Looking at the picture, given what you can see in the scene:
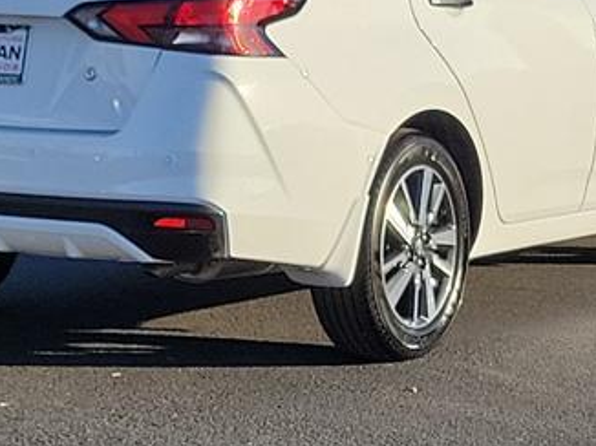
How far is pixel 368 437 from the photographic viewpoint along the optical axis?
5970mm

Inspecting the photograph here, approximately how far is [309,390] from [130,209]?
833mm

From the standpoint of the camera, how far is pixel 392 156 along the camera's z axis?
6.62m

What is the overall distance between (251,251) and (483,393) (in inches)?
33.5

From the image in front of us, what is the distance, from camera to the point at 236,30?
6113 millimetres

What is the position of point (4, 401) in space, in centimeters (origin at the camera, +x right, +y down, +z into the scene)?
(-83, 51, 627)

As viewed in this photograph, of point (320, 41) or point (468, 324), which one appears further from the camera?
point (468, 324)

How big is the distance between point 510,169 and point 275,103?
1.28m

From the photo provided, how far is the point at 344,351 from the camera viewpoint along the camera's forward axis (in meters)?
6.86

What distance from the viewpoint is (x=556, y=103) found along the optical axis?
7336 millimetres

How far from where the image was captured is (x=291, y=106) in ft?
20.3

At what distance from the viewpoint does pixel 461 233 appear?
22.9 ft

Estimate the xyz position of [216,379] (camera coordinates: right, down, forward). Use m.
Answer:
(-0.24, 0.47, 6.60)

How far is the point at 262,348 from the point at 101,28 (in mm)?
1363

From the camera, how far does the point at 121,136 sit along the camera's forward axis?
20.0ft

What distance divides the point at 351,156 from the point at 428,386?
2.40 ft

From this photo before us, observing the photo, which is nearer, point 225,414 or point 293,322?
point 225,414

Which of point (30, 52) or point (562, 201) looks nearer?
point (30, 52)

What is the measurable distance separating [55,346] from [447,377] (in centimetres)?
126

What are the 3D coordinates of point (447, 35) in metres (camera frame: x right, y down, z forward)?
(0.46, -0.58, 6.85)

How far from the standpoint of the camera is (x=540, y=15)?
7.32 metres
